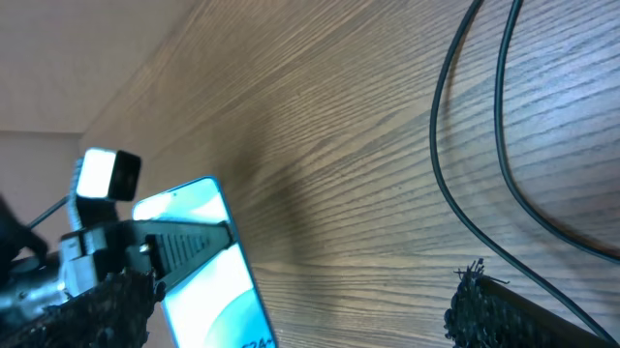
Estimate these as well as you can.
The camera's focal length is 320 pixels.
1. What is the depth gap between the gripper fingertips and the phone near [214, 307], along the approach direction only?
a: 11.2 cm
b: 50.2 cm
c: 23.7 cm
a
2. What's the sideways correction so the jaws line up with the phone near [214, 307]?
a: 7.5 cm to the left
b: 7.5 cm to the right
a
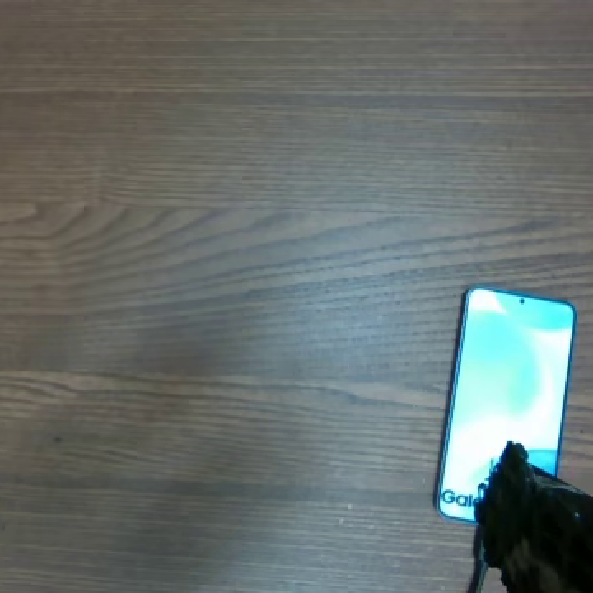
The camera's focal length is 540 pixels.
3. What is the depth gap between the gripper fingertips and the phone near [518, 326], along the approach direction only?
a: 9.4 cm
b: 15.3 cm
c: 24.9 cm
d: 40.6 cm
c
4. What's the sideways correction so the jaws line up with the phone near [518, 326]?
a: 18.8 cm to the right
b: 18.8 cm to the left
a
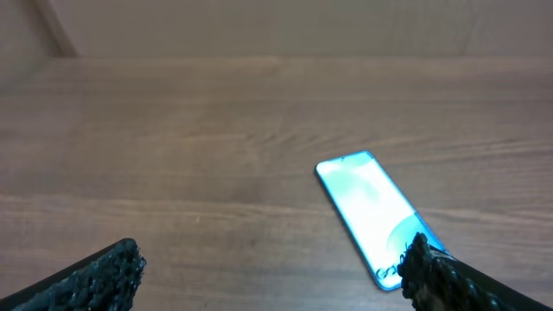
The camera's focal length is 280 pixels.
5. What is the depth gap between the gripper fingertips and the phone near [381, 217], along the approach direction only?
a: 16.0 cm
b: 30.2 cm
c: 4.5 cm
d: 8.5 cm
a
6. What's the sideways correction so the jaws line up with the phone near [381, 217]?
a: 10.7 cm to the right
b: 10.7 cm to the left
a
